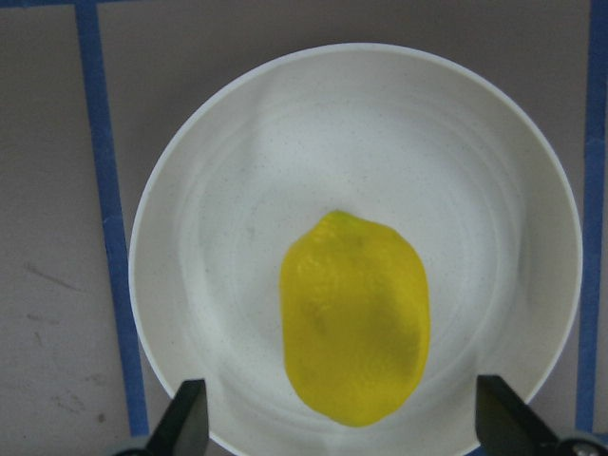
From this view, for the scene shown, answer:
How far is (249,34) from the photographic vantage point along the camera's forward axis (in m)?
0.199

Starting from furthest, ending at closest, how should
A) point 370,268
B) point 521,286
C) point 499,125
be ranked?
1. point 521,286
2. point 499,125
3. point 370,268

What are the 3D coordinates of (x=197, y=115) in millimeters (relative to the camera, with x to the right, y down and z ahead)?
(-44, -45, 178)

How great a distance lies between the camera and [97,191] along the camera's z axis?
0.210 meters

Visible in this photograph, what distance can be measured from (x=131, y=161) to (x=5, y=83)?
0.066m

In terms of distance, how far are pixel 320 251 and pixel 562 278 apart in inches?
4.62

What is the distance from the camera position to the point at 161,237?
198 millimetres

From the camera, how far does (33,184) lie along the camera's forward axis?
0.686ft

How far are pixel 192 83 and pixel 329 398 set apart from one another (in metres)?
0.149

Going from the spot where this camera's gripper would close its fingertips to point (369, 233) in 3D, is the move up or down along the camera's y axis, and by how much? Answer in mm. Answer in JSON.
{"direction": "up", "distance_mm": 56}

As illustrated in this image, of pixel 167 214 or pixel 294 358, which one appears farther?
pixel 167 214

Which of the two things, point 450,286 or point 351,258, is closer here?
point 351,258

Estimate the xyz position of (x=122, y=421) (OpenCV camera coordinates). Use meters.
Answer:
(-0.096, 0.101, 0.231)

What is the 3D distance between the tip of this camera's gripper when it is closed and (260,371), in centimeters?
7.2

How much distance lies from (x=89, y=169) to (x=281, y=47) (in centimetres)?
10.6

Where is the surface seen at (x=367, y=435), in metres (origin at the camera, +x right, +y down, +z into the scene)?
(0.031, 0.105, 0.224)

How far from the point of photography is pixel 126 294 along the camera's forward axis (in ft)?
0.721

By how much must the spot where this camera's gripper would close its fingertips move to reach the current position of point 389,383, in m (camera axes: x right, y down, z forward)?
(0.018, -0.001, 0.001)

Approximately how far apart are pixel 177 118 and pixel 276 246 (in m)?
0.076

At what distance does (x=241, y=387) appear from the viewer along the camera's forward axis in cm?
21.9

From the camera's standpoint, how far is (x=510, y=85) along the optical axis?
205 millimetres

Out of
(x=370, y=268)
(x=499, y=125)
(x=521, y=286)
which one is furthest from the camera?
(x=521, y=286)

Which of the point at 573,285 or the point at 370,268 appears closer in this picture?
the point at 370,268

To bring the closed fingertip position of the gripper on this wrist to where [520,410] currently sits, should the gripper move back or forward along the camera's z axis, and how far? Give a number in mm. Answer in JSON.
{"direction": "back", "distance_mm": 41}

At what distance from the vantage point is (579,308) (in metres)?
0.225

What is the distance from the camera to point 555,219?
0.197 metres

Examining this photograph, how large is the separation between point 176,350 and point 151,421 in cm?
5.5
